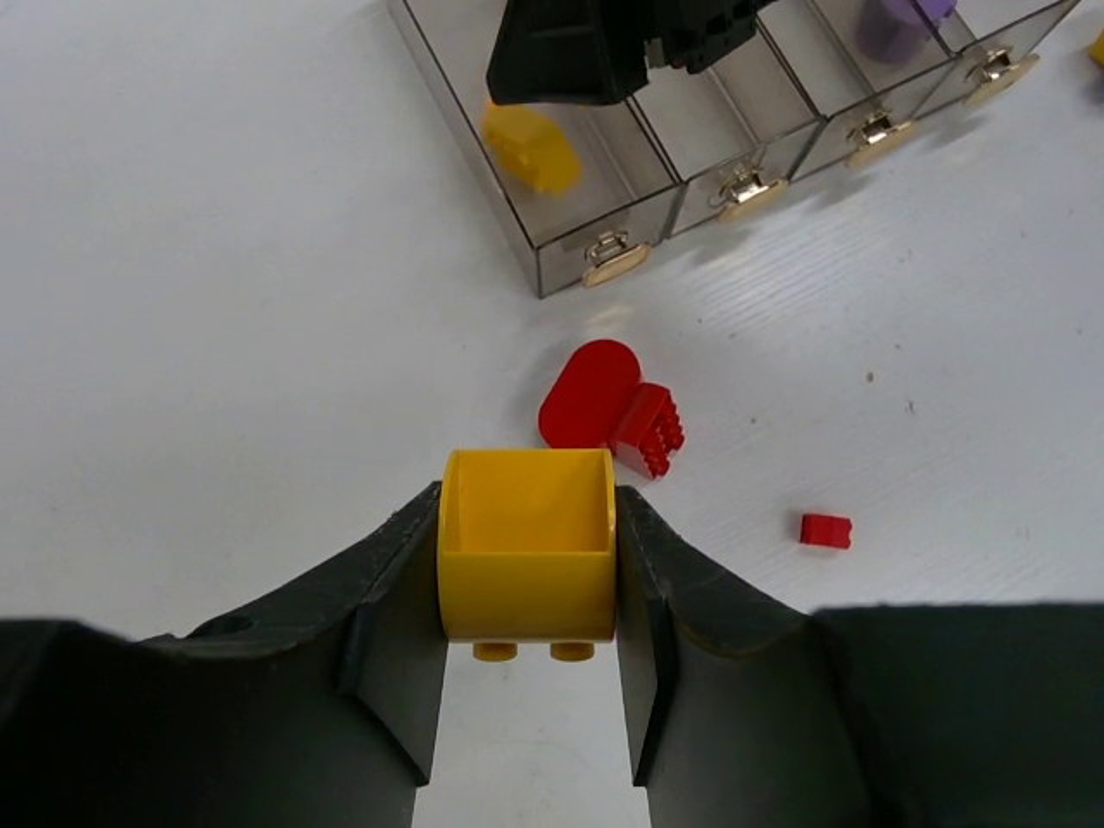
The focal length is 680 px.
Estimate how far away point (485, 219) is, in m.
0.389
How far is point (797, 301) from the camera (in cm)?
38.0
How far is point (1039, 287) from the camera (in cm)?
38.1
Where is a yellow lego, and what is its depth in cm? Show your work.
Position in the image: (526, 544)
Edges: (526, 449), (526, 642)
Size in the image = 642 − 449 = 193 px
Actual size ≈ 3.6 cm
Depth = focal length × actual size / size in the image = 680 × 3.6 / 193 = 12.7 cm
